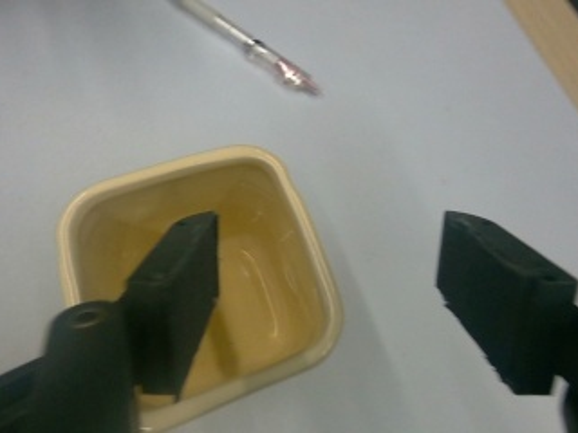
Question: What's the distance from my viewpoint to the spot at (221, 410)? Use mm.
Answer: Close to 212 mm.

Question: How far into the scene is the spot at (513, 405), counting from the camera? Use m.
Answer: About 0.229 m.

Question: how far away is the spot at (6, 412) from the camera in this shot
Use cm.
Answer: It's 5.6 cm away.

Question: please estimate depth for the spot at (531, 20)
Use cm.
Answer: About 37.9 cm.

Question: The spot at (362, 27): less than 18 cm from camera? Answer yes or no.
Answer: no

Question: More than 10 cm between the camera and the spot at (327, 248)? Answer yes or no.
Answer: yes

